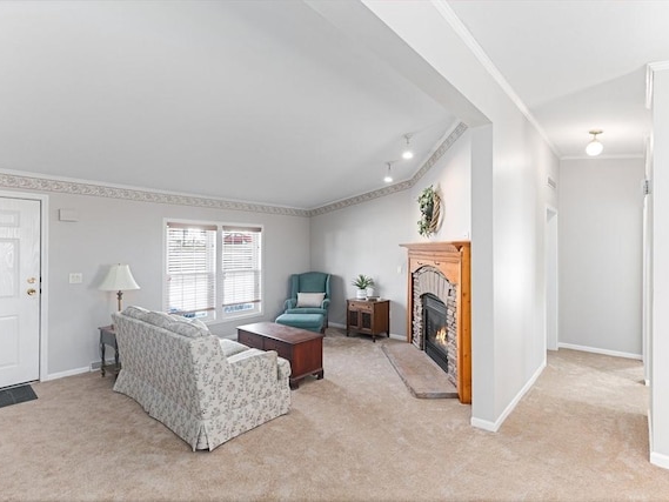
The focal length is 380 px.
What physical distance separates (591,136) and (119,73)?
14.9 ft

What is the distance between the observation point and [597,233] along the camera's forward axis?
16.4ft

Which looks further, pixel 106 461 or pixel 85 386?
pixel 85 386

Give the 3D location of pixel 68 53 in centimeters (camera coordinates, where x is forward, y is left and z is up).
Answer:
(240, 164, 122)

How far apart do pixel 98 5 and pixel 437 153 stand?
367 cm

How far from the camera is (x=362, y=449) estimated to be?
2709mm

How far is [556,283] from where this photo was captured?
5.17 m

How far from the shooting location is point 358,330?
6157mm

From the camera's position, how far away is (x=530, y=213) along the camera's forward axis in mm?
3867

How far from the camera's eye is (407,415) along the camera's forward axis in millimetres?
3245

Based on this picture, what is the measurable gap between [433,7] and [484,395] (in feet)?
8.75

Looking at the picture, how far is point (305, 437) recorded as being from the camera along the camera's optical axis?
114 inches

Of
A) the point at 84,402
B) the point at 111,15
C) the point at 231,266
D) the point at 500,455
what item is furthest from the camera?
the point at 231,266

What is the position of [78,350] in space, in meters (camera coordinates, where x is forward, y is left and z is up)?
(4.44, 2.93, -1.14)

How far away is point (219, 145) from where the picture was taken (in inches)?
155

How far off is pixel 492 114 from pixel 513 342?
6.36 feet

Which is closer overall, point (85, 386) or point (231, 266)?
point (85, 386)

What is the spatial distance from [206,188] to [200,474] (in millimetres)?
3743

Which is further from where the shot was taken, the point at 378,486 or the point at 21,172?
the point at 21,172

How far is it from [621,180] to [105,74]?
574cm

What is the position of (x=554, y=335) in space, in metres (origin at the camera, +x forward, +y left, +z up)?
(5.24, -3.05, -1.17)

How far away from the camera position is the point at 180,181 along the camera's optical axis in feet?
16.0

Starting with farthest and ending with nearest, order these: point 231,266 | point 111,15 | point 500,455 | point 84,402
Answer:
point 231,266 → point 84,402 → point 500,455 → point 111,15
